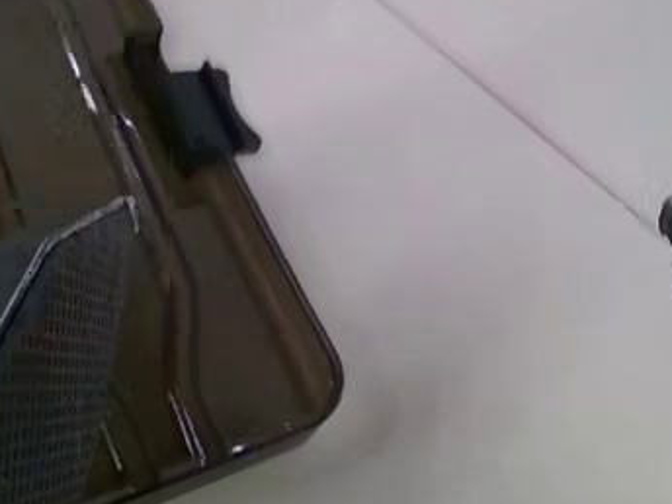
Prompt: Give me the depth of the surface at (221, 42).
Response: about 24.7 centimetres

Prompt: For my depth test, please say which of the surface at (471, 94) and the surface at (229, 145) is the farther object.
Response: the surface at (471, 94)

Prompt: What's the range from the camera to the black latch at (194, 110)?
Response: about 22.2 centimetres

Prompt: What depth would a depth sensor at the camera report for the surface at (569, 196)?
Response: about 26.1 centimetres

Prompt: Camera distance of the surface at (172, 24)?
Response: about 24.4 centimetres

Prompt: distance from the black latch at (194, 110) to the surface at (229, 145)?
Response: about 1.5 centimetres

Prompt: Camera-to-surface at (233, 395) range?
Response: about 17.7 centimetres

